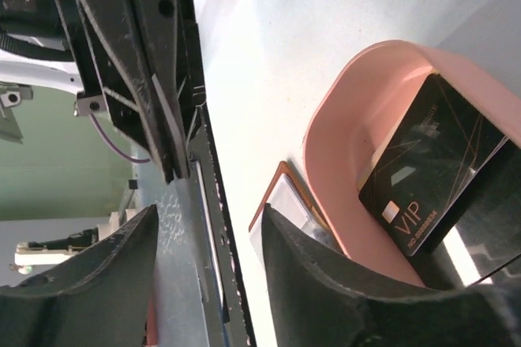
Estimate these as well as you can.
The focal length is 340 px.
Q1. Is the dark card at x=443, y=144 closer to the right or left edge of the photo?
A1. right

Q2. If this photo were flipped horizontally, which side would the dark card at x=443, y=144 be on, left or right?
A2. left

